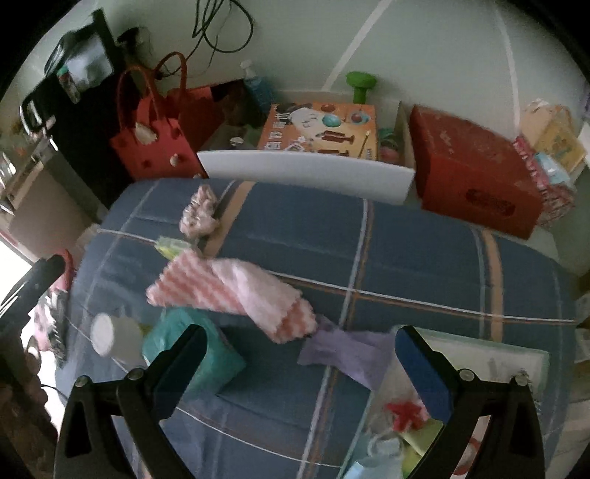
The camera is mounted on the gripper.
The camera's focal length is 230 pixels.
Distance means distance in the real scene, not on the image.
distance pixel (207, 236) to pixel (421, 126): 48.5 cm
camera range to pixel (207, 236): 32.8 cm
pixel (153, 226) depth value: 35.0 cm
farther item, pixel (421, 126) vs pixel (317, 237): pixel (421, 126)
